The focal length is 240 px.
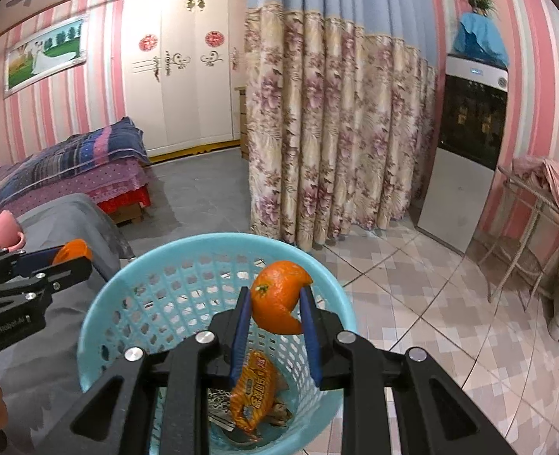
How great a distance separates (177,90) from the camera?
2.093 meters

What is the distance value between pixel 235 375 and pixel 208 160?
247.5 cm

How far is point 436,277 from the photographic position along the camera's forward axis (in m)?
0.893

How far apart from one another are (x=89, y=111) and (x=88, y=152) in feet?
6.631

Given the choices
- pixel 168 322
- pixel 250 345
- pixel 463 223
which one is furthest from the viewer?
pixel 463 223

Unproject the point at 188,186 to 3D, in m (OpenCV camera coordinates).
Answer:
(-0.695, -0.313, 1.718)

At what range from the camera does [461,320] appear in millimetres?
676

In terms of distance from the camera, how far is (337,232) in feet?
3.344

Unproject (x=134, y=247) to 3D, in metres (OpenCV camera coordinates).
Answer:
(-0.745, 0.100, 1.066)

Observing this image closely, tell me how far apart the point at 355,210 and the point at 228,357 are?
1048mm

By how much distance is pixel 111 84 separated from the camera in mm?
2005

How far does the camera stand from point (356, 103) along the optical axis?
2.473 ft

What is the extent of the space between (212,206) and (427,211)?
1278 mm

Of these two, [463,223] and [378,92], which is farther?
[463,223]

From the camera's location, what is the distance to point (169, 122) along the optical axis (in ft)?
7.247

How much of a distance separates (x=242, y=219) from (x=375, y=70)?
39.44 inches

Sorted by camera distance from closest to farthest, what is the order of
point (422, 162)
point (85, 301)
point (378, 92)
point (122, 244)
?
point (85, 301), point (122, 244), point (378, 92), point (422, 162)

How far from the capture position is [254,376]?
0.929ft

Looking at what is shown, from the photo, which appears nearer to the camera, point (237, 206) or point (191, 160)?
point (237, 206)

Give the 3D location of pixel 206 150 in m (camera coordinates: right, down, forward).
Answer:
(-0.849, -0.896, 2.594)

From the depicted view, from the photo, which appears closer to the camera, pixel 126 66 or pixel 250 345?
pixel 250 345

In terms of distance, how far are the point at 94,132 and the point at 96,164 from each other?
1.037 meters

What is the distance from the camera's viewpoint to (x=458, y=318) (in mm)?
688
